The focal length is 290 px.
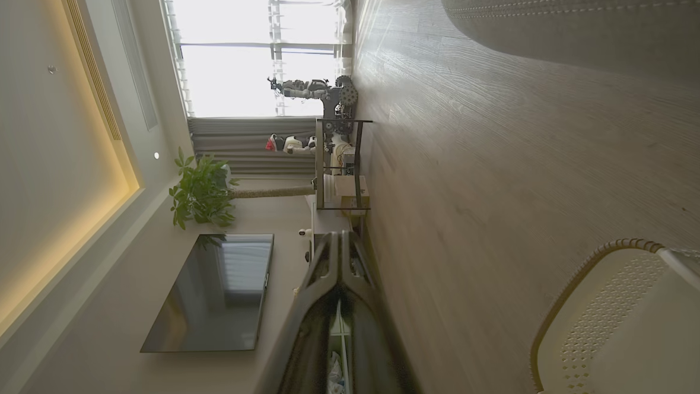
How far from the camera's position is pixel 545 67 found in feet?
1.843

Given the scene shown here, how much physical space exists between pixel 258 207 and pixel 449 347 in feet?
8.929

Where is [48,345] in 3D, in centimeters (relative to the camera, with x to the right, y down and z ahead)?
(-216.7, 106.9, 197.0)

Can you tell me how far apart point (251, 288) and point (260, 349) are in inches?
19.62

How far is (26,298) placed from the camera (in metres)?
1.998

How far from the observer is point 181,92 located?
3641mm

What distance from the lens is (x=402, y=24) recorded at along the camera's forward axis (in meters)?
1.441

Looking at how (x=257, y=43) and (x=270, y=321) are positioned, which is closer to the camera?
(x=270, y=321)

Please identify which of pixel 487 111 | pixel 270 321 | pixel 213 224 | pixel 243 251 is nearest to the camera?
pixel 487 111

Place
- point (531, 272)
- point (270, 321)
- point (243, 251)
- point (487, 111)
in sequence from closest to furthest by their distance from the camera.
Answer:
point (531, 272), point (487, 111), point (270, 321), point (243, 251)

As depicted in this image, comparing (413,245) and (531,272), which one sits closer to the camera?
(531,272)

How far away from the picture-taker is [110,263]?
8.955 ft

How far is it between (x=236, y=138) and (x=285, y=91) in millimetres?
1125

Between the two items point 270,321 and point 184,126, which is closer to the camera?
point 270,321

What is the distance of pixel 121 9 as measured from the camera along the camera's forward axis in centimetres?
291.9

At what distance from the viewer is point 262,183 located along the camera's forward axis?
3.793 metres

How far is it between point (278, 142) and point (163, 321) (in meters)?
2.169

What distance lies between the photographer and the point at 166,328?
81.38 inches

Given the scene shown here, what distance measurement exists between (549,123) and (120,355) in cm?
277.3

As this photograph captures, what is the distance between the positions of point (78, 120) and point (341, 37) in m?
2.805

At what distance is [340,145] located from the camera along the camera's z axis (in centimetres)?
323.9

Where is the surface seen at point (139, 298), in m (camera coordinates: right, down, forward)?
(-1.797, 0.865, 2.434)

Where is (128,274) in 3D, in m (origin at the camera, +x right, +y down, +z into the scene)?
(-2.078, 0.729, 2.672)
